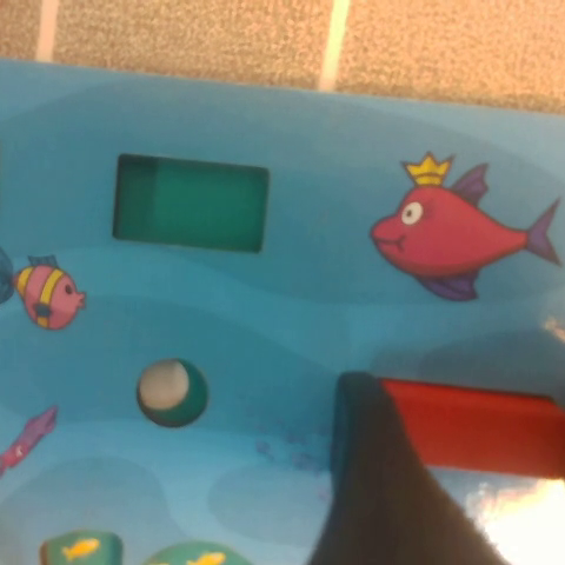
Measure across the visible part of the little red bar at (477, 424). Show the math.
Actual size ≈ 1.3 cm
Opposite edges: (472, 469), (481, 391)
Size in pixels = √((481 - 472)² + (469 - 391)²) = 79 px
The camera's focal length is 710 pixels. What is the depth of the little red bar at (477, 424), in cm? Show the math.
Depth = focal length · actual size / size in pixels = 710 · 1.3 / 79 = 11.7 cm
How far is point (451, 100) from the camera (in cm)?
12.1
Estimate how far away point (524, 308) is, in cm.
12.2
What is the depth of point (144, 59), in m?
0.121
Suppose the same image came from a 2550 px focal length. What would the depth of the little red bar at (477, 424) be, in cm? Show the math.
Depth = focal length · actual size / size in pixels = 2550 · 1.3 / 79 = 42.0 cm
